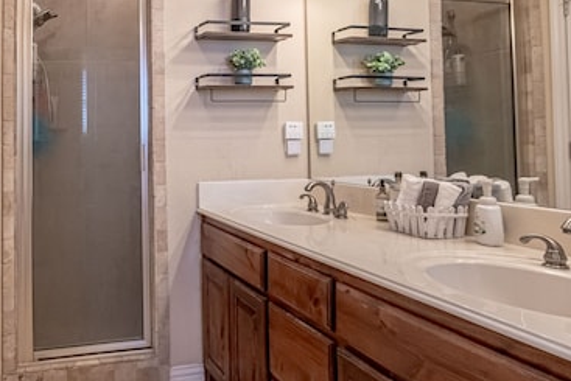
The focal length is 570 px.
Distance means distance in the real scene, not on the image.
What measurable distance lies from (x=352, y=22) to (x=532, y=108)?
116 centimetres

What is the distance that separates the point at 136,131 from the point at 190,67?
16.8 inches

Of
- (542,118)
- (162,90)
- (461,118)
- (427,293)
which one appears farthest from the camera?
(162,90)

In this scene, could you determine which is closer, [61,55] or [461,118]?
[461,118]

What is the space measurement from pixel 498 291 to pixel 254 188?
154 cm

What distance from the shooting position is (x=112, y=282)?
111 inches

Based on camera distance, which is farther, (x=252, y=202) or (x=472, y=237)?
(x=252, y=202)

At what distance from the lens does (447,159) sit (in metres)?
2.12

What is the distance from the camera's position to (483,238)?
171 cm

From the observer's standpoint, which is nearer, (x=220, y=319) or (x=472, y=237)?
(x=472, y=237)

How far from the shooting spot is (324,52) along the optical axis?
282 centimetres

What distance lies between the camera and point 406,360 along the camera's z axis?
121cm

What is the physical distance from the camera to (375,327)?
4.33 ft

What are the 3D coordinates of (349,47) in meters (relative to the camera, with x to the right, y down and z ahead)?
(0.29, -0.67, 2.69)

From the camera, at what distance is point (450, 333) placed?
1.09 meters

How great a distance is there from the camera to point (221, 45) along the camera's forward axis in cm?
277

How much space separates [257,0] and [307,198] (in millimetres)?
1022

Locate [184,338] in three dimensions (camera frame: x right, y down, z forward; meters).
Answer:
(-0.49, 0.72, 2.72)

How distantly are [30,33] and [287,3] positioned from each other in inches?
49.8

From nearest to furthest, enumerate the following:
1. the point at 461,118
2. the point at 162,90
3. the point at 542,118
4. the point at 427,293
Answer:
the point at 427,293 → the point at 542,118 → the point at 461,118 → the point at 162,90

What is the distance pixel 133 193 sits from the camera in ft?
9.22

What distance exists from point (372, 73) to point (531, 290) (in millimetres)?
1413

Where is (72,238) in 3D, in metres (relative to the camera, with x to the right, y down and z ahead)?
(-1.08, 0.24, 2.76)
